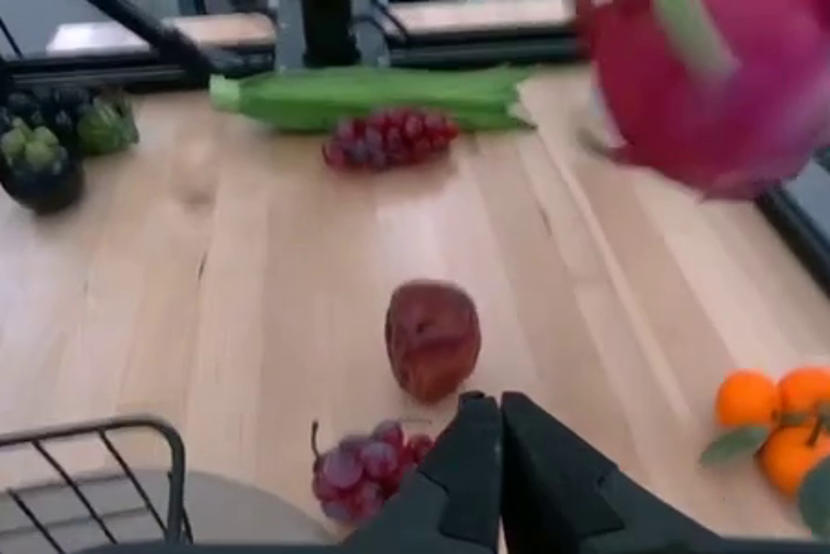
Q: Looking at the image, is the tangerines @ (788,433) situated on the gripper's left or right?
A: right
Q: What's the camera depth reading for the tangerines @ (788,433)? I need it in centimeters. Leave out the unit.
A: 35
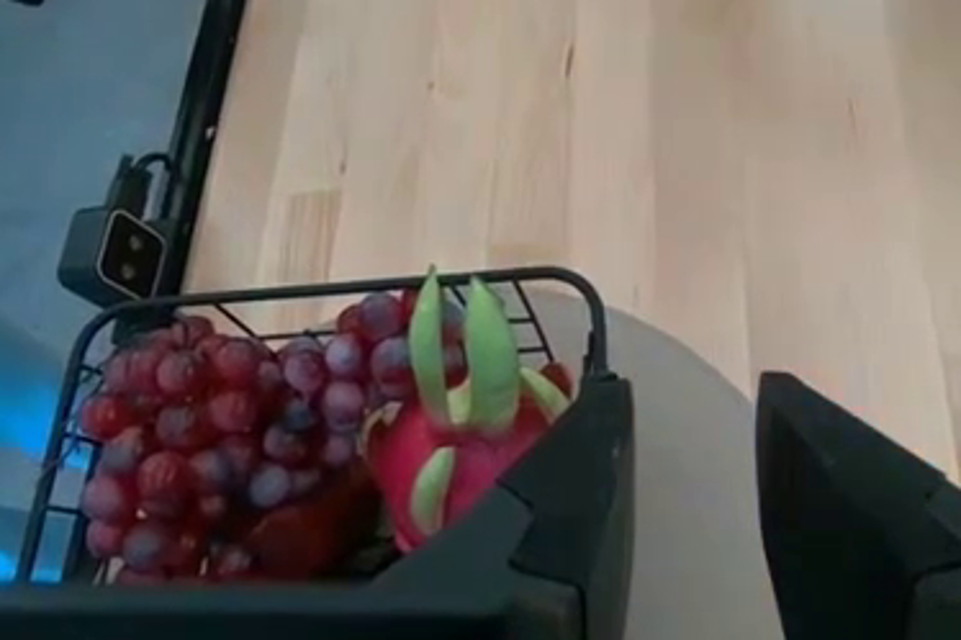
Q: Looking at the image, is the dragon fruit @ (448,427) situated on the gripper's left or right?
A: left
Q: What's the camera depth reading for the dragon fruit @ (448,427)? I need it in centimeters. Leave out the unit.
A: 30
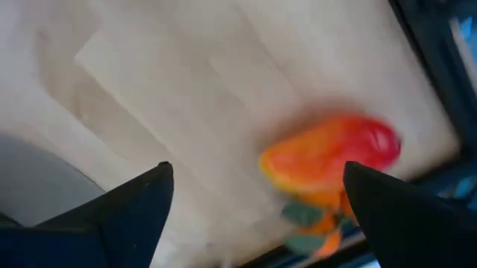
Q: Looking at the image, is the mango @ (327,158) situated on the gripper's left or right?
A: right
Q: What's the camera depth reading for the mango @ (327,158)? I need it in centimeters. Leave out the unit.
A: 22
